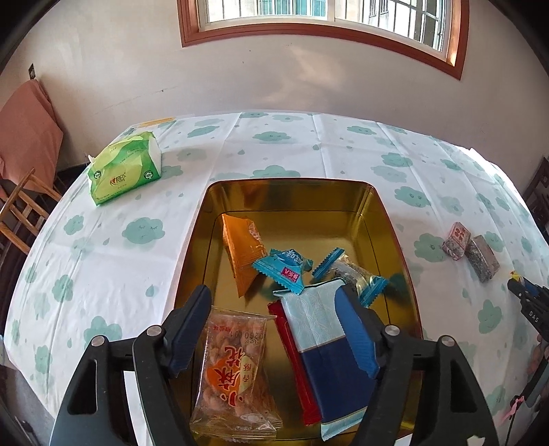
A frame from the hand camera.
(1) How far does the blue candy @ (282, 269) lie from the point of view of this shot, in cm? Format: JSON
Solution: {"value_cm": 16.7}
(2) How far does the gold tin @ (385, 220) lie from the point of view of this shot, in cm? Format: JSON
Solution: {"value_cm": 17.7}
(3) How far does the dark candy @ (349, 274) lie from the point of view of this shot, in cm? Format: JSON
Solution: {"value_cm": 17.1}
(4) How far does the green tissue pack @ (125, 168) lie from the point of view of this shot, in cm? Format: JSON
Solution: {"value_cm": 25.7}
(5) How far does the orange packet @ (242, 248) lie from the point of view of this shot, in cm? Format: JSON
Solution: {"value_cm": 17.0}
